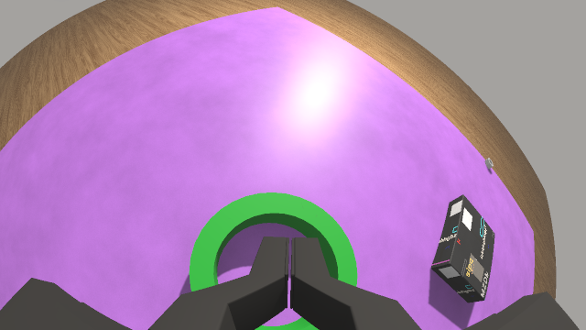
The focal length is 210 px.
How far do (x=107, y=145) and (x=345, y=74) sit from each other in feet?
1.021

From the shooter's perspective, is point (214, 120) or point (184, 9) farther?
point (184, 9)

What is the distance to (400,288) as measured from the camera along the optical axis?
14.6 cm

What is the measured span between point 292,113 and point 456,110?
8.934 ft

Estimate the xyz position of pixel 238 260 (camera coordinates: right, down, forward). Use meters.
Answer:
(-0.037, 0.065, 0.132)

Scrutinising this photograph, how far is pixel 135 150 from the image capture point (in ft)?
0.491

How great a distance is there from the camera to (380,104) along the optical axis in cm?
27.3

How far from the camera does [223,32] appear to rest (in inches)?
10.99

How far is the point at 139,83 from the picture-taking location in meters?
0.187

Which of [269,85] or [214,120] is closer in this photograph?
[214,120]

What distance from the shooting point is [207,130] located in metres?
0.179

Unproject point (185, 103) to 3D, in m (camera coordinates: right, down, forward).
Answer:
(-0.108, -0.062, 0.189)

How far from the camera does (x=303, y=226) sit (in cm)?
14.3

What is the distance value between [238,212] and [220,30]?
30.2 centimetres

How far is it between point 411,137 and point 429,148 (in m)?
0.035

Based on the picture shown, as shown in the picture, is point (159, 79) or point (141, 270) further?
point (159, 79)

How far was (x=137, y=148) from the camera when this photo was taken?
0.495ft
